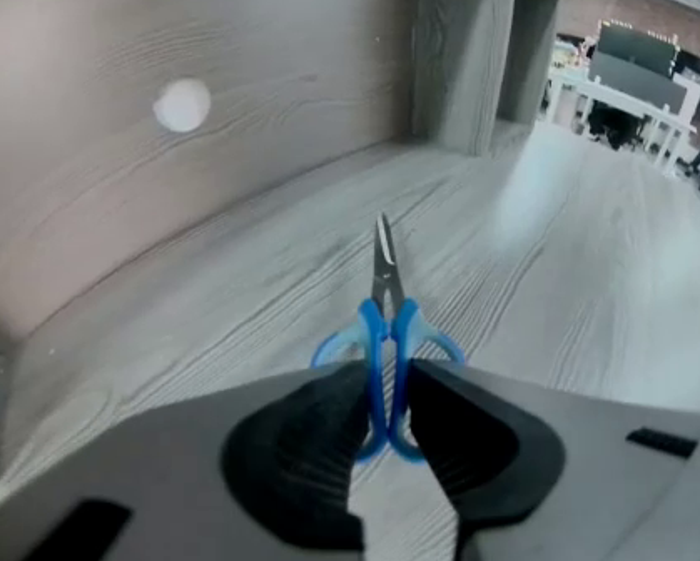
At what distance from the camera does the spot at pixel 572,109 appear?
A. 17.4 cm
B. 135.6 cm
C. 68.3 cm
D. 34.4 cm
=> B
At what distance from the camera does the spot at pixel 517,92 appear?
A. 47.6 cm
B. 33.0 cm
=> B
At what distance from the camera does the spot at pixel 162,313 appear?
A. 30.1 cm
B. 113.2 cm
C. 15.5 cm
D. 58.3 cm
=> C
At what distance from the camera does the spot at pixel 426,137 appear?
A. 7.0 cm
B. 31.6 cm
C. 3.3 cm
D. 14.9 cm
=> B
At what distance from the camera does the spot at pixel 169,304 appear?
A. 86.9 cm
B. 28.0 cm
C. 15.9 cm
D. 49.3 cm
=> C
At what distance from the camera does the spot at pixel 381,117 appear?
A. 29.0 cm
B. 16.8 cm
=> A
